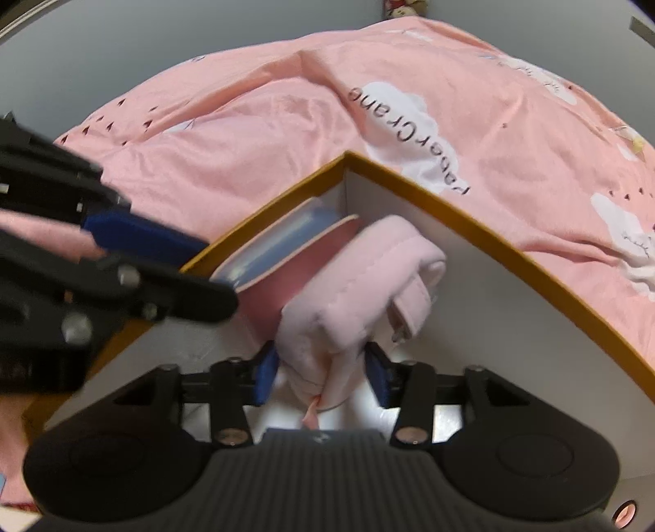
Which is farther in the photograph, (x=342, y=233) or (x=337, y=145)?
(x=337, y=145)

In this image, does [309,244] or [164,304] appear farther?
[309,244]

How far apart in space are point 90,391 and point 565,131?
53.5cm

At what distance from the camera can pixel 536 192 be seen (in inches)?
10.25

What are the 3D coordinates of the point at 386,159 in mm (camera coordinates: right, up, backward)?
(66, 119, -296)

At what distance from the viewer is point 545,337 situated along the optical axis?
0.116 meters

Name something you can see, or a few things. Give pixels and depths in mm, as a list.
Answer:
- flat blue-and-pink case [287, 242]: 136 mm

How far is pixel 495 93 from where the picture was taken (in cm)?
30.1

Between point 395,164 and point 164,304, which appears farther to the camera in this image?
point 395,164

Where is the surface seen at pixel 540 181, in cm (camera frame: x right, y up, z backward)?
(23.7, 10.2, -26.1)

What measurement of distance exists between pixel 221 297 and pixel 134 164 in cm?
17.8

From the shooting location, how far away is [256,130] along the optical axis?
9.87 inches

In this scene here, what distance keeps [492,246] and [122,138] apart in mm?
449

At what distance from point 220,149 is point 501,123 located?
12.83 inches

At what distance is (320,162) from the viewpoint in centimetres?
26.0

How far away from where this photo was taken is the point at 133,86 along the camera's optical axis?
87.0cm

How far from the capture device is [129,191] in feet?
0.597

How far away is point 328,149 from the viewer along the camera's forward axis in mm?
266
